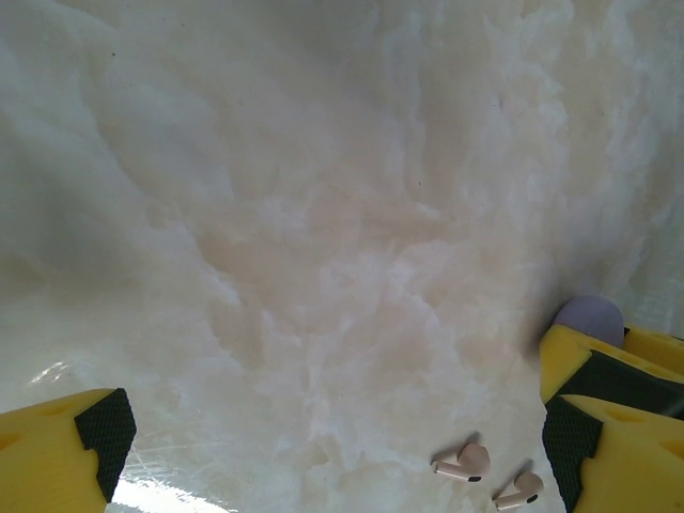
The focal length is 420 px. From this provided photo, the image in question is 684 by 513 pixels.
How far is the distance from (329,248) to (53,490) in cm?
10.3

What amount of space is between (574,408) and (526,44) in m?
0.158

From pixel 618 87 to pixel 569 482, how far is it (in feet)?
0.701

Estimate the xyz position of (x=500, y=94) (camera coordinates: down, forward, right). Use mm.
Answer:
(-70, 177, 70)

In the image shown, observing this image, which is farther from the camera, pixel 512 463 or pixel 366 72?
pixel 512 463

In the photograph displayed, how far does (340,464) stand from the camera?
0.175 metres

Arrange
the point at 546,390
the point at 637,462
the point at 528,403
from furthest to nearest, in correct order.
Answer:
the point at 528,403 > the point at 546,390 > the point at 637,462

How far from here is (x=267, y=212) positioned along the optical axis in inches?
5.41

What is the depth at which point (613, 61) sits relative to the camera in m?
0.211

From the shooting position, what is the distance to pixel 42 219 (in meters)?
0.108

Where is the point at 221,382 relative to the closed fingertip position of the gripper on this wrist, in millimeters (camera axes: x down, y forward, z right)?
(7, 48, -39)

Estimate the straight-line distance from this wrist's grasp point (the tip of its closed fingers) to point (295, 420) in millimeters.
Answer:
73

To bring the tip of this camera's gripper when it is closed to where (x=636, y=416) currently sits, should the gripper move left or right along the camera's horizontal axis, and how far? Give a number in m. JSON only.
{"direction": "right", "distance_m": 0.058}

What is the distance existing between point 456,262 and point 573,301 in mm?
89

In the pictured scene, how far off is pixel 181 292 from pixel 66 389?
0.135 ft

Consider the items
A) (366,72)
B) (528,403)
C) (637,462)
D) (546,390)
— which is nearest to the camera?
(637,462)

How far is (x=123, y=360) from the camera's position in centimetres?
12.4

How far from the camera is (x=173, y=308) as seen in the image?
0.129m

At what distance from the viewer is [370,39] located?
143 mm

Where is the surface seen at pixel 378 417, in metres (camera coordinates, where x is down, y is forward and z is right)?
(0.068, 0.181, 0.019)

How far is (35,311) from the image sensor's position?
111 millimetres

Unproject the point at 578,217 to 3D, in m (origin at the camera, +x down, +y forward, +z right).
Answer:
(-0.023, 0.224, 0.131)

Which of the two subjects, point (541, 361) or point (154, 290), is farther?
point (541, 361)

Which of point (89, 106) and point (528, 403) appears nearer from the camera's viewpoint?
point (89, 106)

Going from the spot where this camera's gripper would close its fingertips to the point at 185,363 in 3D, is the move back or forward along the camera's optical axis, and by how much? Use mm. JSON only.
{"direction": "forward", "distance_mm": 40}

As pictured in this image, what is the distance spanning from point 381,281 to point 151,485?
0.106 metres

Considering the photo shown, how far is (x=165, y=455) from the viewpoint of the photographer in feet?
0.449
